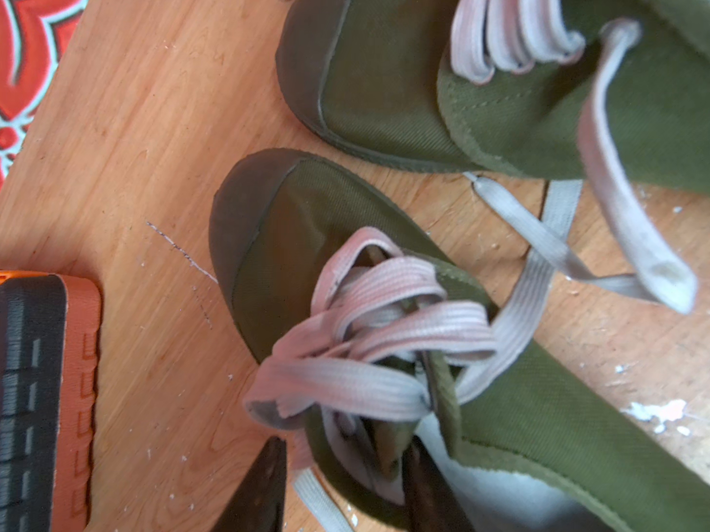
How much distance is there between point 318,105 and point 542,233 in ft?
0.373

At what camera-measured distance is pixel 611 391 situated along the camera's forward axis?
140mm

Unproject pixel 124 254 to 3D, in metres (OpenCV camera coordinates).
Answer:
(-0.177, -0.008, 0.245)

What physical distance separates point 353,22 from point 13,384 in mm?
278

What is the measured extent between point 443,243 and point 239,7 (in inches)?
8.02

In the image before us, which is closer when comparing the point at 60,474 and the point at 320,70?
the point at 320,70

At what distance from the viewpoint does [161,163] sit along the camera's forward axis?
0.777 feet

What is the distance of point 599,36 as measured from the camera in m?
0.083

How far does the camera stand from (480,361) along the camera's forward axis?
0.092m

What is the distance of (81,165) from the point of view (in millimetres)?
270

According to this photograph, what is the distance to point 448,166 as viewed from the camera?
5.40 inches

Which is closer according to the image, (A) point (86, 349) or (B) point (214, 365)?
(B) point (214, 365)

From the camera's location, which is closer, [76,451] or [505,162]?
[505,162]

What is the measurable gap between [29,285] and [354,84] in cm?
24.1

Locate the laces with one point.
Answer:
[375,338]

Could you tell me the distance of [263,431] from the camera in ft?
0.637

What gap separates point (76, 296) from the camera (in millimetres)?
228

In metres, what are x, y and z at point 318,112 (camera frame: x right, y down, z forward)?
(-0.017, -0.067, 0.153)
